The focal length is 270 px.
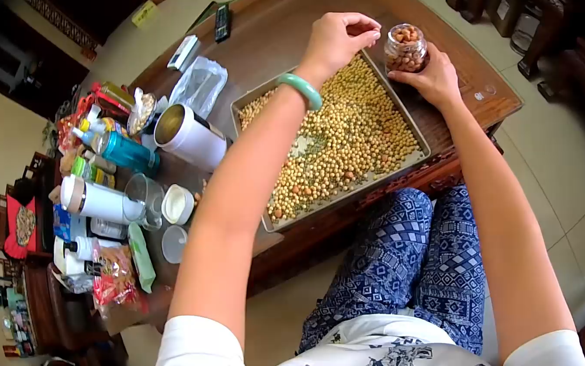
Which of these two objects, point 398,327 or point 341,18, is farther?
point 398,327

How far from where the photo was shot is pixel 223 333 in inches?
8.26

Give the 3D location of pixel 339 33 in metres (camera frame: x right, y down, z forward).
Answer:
(0.051, -0.197, 0.306)

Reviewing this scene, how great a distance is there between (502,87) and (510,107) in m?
0.048

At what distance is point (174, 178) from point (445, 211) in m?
0.739

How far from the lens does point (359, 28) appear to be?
335 mm

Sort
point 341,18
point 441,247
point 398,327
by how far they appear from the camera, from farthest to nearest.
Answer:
point 441,247 > point 398,327 > point 341,18

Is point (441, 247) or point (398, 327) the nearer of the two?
point (398, 327)

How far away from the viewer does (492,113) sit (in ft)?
1.200

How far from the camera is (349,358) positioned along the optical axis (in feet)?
0.838

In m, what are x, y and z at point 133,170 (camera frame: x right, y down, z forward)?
(-0.395, -0.037, 0.567)

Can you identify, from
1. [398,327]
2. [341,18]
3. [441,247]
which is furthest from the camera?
[441,247]

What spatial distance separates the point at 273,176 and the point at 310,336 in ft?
1.217

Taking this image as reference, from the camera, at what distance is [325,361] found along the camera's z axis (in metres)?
0.249

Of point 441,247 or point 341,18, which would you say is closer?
point 341,18

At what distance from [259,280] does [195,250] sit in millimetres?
448

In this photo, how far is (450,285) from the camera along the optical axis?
0.412 meters

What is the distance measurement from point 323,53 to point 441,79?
203 millimetres

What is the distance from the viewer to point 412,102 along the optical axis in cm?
42.9

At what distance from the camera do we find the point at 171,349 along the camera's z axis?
18.3 cm

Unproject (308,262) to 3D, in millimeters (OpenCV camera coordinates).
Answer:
(37, 202, 658)

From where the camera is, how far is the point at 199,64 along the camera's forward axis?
21.63 inches

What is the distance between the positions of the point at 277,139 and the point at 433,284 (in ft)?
1.338
